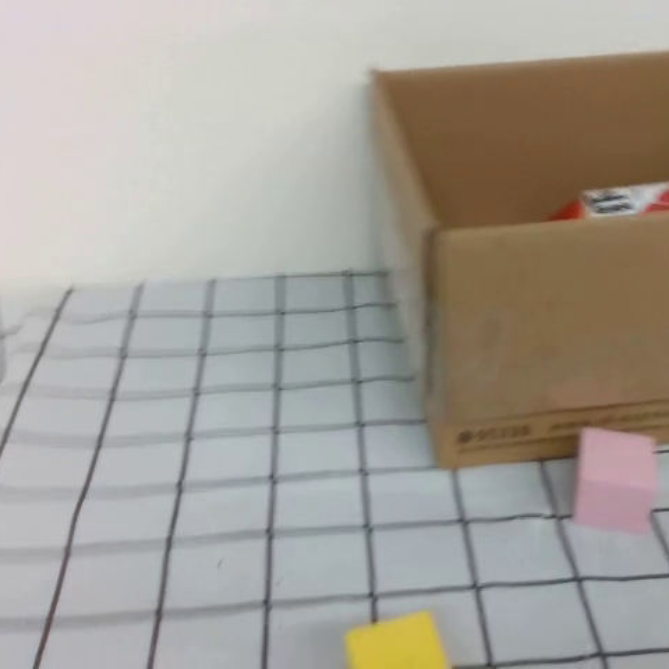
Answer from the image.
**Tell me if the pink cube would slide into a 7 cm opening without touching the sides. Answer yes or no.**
yes

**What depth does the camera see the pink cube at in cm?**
Looks like 40.6 cm.

